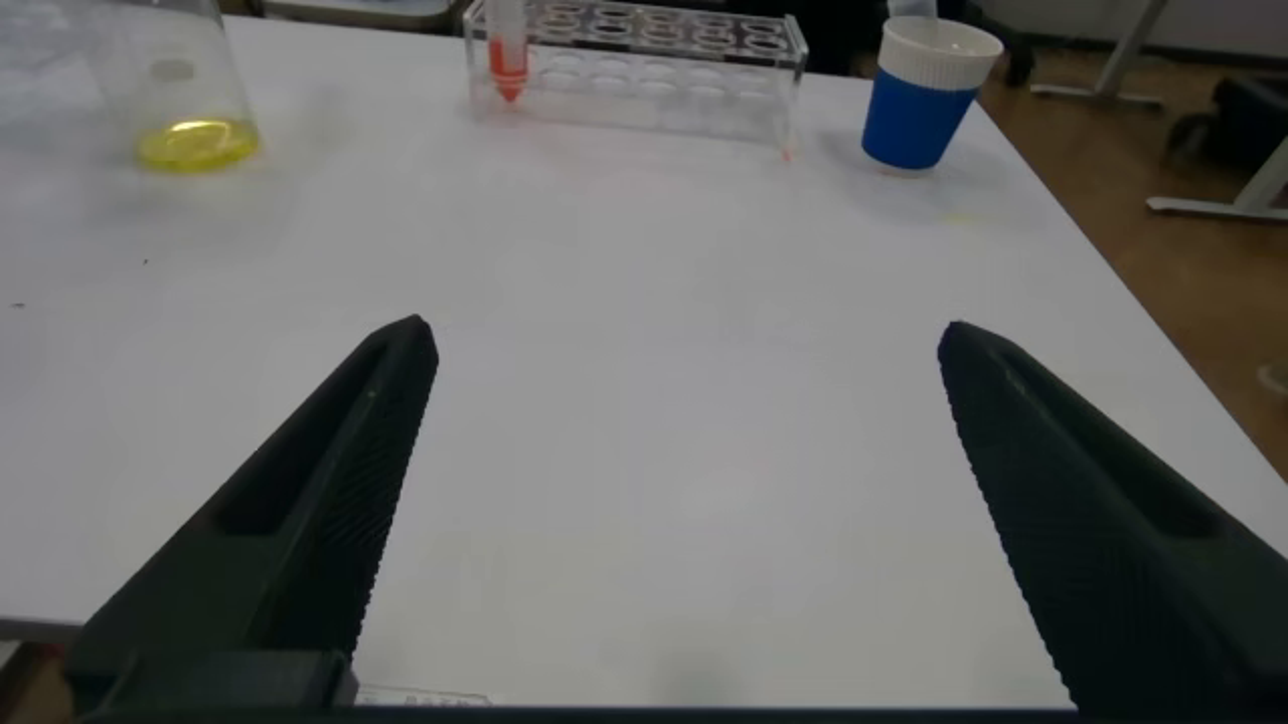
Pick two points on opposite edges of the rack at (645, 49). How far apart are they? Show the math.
True size ≈ 24.9 cm
Opposite edges: (464, 38), (798, 89)
Size in pixels = √((798 - 464)² + (89 - 38)²) = 338 px
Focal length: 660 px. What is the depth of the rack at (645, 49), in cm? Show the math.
Distance from the camera = focal length × true size / size in pixels = 660 × 24.9 / 338 = 48.6 cm
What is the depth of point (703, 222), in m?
0.419
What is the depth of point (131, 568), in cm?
22.6
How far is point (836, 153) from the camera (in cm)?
50.5
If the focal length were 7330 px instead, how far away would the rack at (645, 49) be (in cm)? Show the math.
Distance from the camera = focal length × true size / size in pixels = 7330 × 24.9 / 338 = 540.0 cm
